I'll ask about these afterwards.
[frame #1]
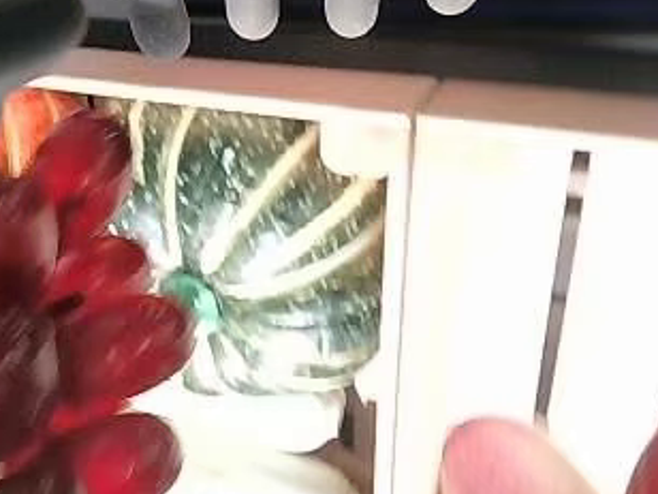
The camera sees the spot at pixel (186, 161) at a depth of 386 mm.
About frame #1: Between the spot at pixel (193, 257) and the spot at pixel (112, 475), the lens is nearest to the spot at pixel (112, 475).
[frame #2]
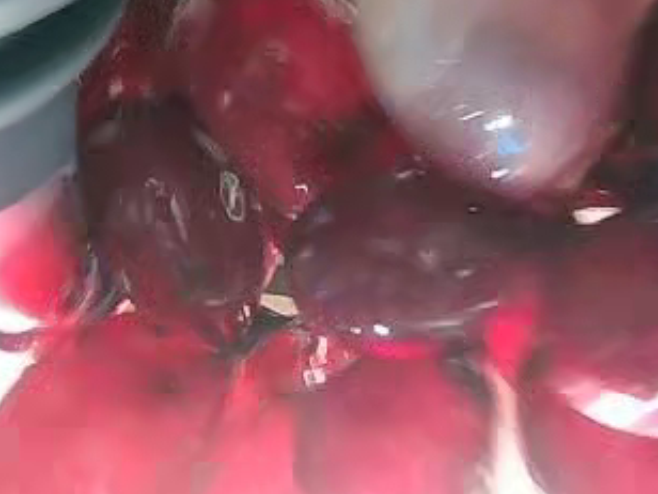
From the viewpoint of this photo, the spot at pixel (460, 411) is 83 mm away.
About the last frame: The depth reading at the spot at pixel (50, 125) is 70 mm.
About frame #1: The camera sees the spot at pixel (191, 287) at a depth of 413 mm.
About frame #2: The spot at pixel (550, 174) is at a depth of 76 mm.
